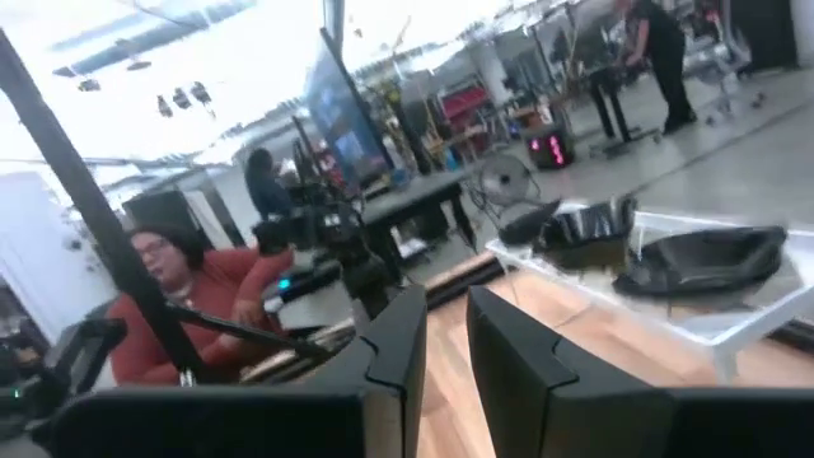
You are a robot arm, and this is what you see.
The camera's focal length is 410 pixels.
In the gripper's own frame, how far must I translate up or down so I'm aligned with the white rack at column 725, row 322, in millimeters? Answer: 84 millimeters down
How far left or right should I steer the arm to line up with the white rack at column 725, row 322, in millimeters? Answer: 183 millimeters to the right
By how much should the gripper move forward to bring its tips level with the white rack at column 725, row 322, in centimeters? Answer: 11.8 centimeters
